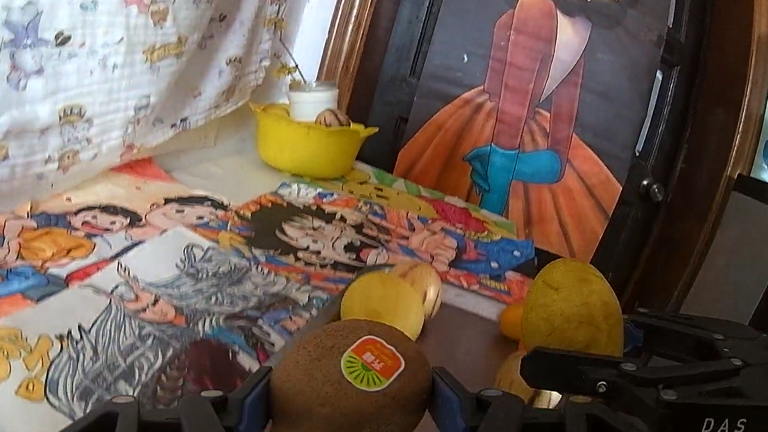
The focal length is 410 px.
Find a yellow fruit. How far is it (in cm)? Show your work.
Position in the image: (382, 297)
Opposite edges: (345, 290), (424, 313)
Span in the image = √((424 − 345)² + (313 − 290)²) = 82 px
Physical span ≈ 5.5 cm
Distance = focal length × physical span ÷ span in the image = 410 × 5.5 ÷ 82 = 27.5 cm
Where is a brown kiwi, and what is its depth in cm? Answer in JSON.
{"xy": [334, 423], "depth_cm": 11.7}
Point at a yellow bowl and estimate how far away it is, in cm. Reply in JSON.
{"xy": [291, 146], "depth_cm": 60.3}
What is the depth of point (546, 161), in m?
0.91
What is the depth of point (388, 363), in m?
0.13
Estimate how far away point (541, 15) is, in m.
0.77
